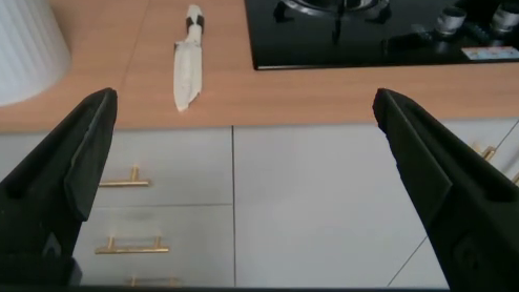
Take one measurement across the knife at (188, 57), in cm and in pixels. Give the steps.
True size ≈ 3.9 cm
Edge pixels: (175, 57), (201, 58)
Apparent size = √((201 - 175)² + (58 - 57)²) = 26 px
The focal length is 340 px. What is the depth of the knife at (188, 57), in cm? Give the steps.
Depth = focal length × true size / apparent size = 340 × 3.9 / 26 = 51.0 cm
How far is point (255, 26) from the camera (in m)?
0.58
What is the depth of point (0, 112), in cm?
44.7
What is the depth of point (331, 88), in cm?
46.3
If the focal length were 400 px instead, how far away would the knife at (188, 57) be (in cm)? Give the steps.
Depth = focal length × true size / apparent size = 400 × 3.9 / 26 = 60.0 cm
